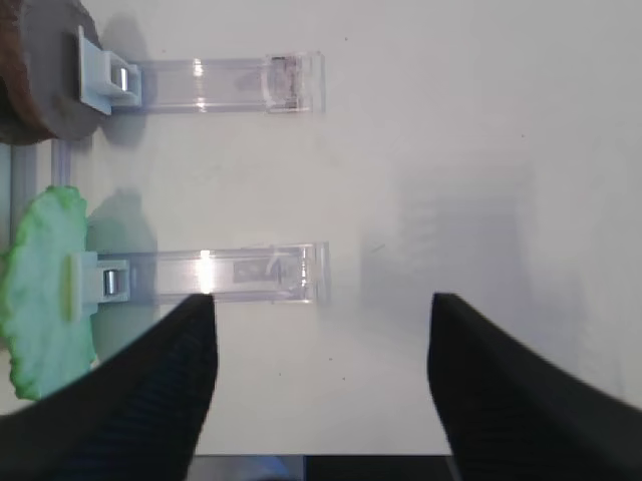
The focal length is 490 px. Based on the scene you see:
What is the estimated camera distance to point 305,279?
0.32 meters

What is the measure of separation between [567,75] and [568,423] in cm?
31.1

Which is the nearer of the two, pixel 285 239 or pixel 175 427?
pixel 175 427

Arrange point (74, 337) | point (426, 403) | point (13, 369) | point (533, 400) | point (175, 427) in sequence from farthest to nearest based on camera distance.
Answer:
1. point (426, 403)
2. point (74, 337)
3. point (13, 369)
4. point (175, 427)
5. point (533, 400)

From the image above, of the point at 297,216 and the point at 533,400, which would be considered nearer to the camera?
the point at 533,400

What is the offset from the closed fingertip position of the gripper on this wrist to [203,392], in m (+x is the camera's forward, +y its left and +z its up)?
(-0.012, 0.027, -0.012)

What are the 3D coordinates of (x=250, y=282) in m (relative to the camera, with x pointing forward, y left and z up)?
(0.320, 0.048, -0.037)

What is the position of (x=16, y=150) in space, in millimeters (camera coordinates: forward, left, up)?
(324, 201, 49)

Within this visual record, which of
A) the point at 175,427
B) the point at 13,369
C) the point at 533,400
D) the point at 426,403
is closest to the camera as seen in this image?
the point at 533,400

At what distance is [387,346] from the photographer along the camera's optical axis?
31.7 centimetres

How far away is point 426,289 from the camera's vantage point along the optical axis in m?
0.32

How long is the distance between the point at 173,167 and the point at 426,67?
0.589ft

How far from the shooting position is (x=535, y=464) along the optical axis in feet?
0.22

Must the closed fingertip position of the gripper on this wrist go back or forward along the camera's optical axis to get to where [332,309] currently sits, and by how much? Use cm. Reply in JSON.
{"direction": "forward", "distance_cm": 19.6}

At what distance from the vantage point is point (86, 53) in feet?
0.91

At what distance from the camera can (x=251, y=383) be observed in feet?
1.04

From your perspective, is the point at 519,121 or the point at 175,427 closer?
the point at 175,427

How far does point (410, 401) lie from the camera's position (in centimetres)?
31.5

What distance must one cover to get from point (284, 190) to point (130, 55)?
0.13 m

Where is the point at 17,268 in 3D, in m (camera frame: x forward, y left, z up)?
(0.219, 0.136, -0.019)

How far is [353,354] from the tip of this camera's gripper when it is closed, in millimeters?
204

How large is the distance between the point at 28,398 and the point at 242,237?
0.470 ft

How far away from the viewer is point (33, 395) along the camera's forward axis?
0.23 metres

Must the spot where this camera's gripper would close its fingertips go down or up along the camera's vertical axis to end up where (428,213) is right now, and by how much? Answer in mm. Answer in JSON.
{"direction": "up", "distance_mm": 33}

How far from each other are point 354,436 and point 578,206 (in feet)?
0.68

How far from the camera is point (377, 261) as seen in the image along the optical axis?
1.048 feet

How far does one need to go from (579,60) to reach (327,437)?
0.962ft
